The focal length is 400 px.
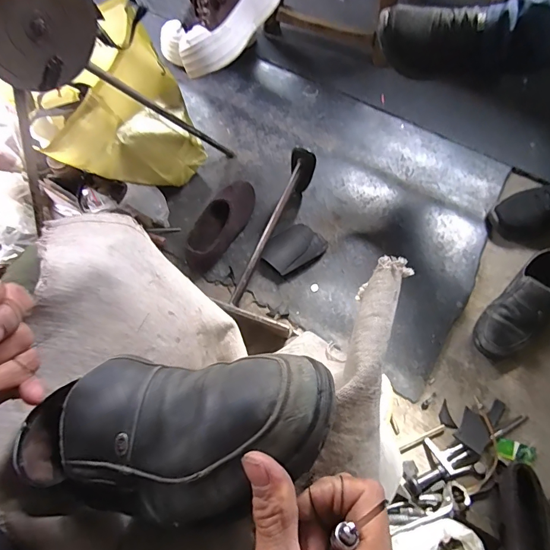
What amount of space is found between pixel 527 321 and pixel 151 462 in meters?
0.731

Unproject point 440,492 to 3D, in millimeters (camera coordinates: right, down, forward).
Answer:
(270, 357, 661)

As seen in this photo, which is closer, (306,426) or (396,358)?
(306,426)

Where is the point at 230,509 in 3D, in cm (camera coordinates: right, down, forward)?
(-2.6, 13.6, 23.1)

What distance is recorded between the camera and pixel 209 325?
1.562ft

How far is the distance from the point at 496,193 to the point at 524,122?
21.1 centimetres

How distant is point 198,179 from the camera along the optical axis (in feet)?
2.905

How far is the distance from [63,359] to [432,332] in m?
0.642

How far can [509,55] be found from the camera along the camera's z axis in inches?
26.65

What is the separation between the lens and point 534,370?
0.745 meters

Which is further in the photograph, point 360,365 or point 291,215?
point 291,215

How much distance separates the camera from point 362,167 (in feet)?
3.034

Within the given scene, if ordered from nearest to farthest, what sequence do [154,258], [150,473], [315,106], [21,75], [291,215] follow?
[150,473], [154,258], [21,75], [291,215], [315,106]

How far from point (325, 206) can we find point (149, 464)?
71.4 centimetres

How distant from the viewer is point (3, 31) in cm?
48.1

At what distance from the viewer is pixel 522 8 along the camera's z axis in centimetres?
61.1

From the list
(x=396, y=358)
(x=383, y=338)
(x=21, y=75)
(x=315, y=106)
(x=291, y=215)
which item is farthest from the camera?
(x=315, y=106)

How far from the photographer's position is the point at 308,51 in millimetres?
1050

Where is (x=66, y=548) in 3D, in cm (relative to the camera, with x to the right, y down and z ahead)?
(-15.6, 20.5, 29.5)

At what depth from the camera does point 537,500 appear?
58.4 centimetres

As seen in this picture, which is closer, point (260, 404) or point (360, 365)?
point (260, 404)

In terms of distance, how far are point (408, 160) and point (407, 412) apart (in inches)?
21.72

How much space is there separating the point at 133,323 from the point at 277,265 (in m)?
0.445
